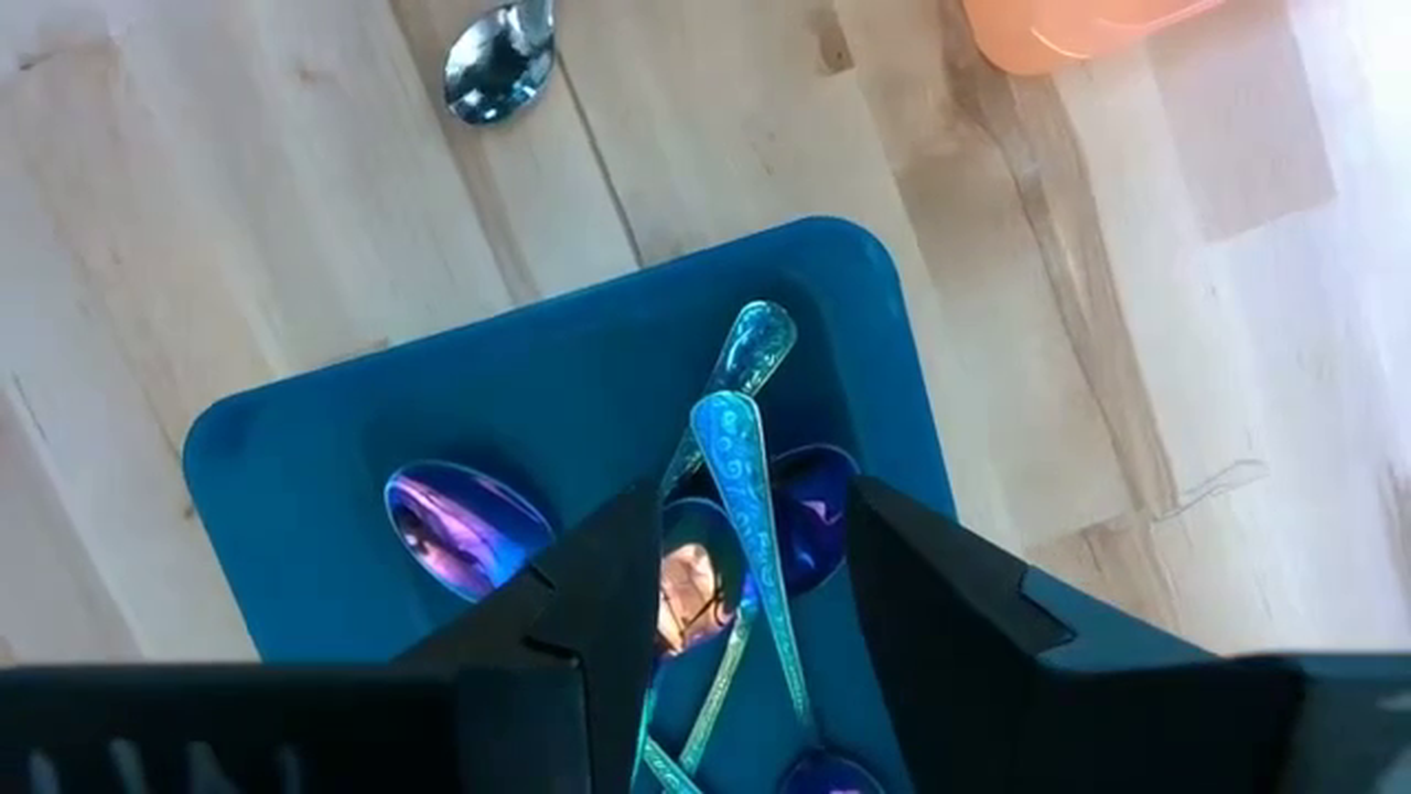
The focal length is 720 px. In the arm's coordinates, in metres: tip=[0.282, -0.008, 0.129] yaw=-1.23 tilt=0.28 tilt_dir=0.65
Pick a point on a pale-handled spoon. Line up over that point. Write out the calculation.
Pale-handled spoon: pixel (728, 428)
Spot straight below the gripper: (772, 418)
Offset right in the image ≈ -0.013 m
Offset up in the image ≈ 0.000 m
Image right, in the arm's axes = (cos(yaw), sin(yaw)) = (cos(-1.23), sin(-1.23)) = (0.334, -0.942)
Image up, in the arm's axes = (-sin(yaw), cos(yaw)) = (0.942, 0.334)
Move = offset right * image right + offset up * image up = -0.013 * (0.334, -0.942) + 0.000 * (0.942, 0.334) = (-0.004, 0.012) m
New position = tip + move = (0.282, -0.008) + (-0.004, 0.012) = (0.278, 0.004) m
Distance to move = sqrt((-0.004)^2 + 0.012^2) = 0.013 m
Lined up before moving (within 0.02 m)? 0.013 < 0.02, so yes
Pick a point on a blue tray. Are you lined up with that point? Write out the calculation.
Blue tray: pixel (545, 395)
Spot straight below the gripper: (772, 418)
Offset right in the image ≈ -0.076 m
Offset up in the image ≈ 0.008 m
Image right, in the arm's axes = (cos(yaw), sin(yaw)) = (cos(-1.23), sin(-1.23)) = (0.334, -0.942)
Image up, in the arm's axes = (-sin(yaw), cos(yaw)) = (0.942, 0.334)
Move = offset right * image right + offset up * image up = -0.076 * (0.334, -0.942) + 0.008 * (0.942, 0.334) = (-0.018, 0.074) m
New position = tip + move = (0.282, -0.008) + (-0.018, 0.074) = (0.264, 0.066) m
Distance to move = sqrt((-0.018)^2 + 0.074^2) = 0.076 m
Lined up (within 0.02 m)? 0.076 >= 0.02, so no
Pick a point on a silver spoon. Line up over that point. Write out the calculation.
Silver spoon: pixel (501, 51)
Spot straight below the gripper: (772, 418)
Offset right in the image ≈ -0.087 m
Offset up in the image ≈ 0.118 m
Image right, in the arm's axes = (cos(yaw), sin(yaw)) = (cos(-1.23), sin(-1.23)) = (0.334, -0.942)
Image up, in the arm's axes = (-sin(yaw), cos(yaw)) = (0.942, 0.334)
Move = offset right * image right + offset up * image up = -0.087 * (0.334, -0.942) + 0.118 * (0.942, 0.334) = (0.082, 0.121) m
New position = tip + move = (0.282, -0.008) + (0.082, 0.121) = (0.364, 0.113) m
Distance to move = sqrt(0.082^2 + 0.121^2) = 0.146 m
Lined up before moving (within 0.02 m)? 0.146 >= 0.02, so no
